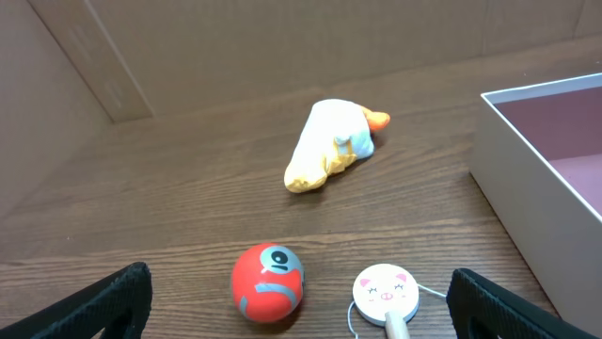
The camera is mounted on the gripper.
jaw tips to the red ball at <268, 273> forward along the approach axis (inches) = 3.7
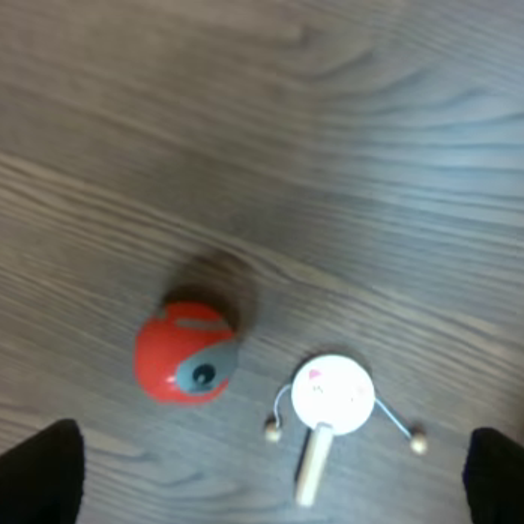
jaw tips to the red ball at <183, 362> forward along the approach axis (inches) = 5.3
